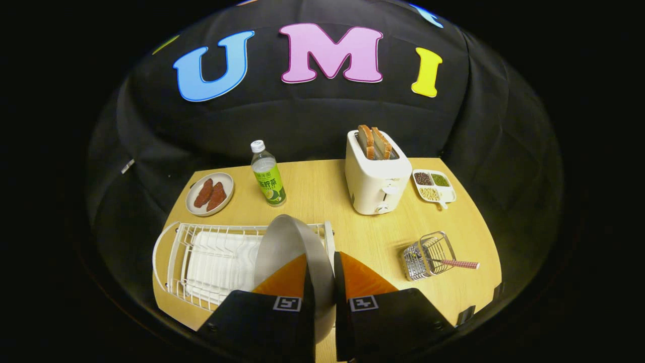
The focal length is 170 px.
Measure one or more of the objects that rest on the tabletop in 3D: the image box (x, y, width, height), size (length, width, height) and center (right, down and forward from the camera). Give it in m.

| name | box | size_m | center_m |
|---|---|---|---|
| white toaster | [345, 130, 68, 85] | [0.169, 0.129, 0.170] | [0.129, -0.004, 0.409] |

